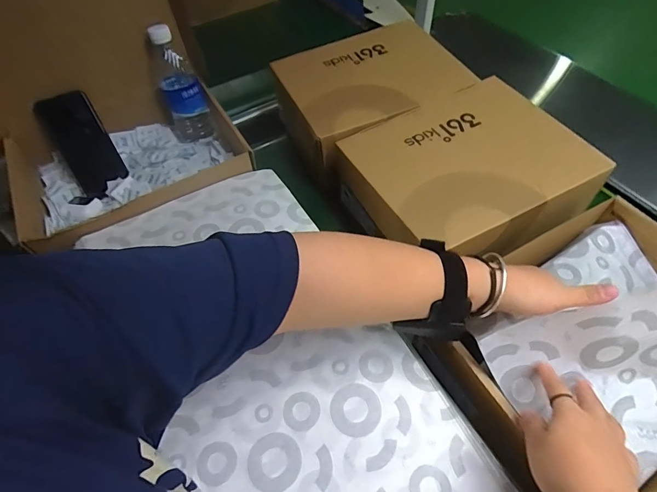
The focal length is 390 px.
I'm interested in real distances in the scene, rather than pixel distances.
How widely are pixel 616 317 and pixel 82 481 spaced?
0.400 meters

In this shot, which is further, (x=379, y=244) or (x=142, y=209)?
(x=142, y=209)

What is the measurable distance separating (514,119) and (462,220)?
188mm

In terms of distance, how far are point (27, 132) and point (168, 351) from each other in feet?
1.630

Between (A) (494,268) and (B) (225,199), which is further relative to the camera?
(B) (225,199)

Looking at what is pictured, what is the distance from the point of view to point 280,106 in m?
0.859

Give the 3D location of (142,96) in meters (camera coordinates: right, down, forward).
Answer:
(-0.288, -0.232, 0.604)

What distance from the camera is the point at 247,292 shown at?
0.888ft

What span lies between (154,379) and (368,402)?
22.3cm

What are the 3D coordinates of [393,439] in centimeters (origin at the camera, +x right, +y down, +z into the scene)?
(6.0, 17.9, 36.0)

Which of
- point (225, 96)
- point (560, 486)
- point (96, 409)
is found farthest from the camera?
point (225, 96)

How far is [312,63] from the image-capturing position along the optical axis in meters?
0.682

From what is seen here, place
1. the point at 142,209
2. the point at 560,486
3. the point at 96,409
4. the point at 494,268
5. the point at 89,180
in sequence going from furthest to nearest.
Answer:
the point at 89,180
the point at 142,209
the point at 494,268
the point at 560,486
the point at 96,409

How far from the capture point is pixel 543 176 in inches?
20.24

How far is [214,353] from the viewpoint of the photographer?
0.845 ft

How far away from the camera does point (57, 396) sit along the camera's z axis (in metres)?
0.173

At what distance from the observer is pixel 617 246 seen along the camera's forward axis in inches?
19.41

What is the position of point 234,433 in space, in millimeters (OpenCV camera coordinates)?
(-88, 176, 366)

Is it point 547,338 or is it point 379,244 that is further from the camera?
point 547,338

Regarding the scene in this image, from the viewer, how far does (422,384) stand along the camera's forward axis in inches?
15.68

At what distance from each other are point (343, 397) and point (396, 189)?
0.279m

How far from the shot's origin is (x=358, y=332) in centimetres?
42.6

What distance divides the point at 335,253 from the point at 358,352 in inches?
6.03
